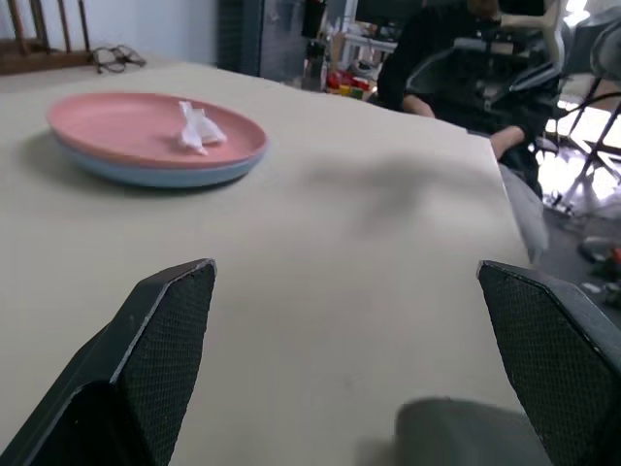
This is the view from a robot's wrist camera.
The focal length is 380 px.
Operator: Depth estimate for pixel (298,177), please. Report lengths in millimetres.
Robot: ~376 mm
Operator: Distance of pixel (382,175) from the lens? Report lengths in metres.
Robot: ~0.415 m
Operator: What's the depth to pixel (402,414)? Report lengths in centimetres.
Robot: ~17.0 cm
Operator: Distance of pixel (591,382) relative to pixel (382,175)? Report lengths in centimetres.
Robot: ~36.6 cm
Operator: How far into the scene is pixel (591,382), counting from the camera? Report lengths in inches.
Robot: ~2.4 in
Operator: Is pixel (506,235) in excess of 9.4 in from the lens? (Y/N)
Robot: Y
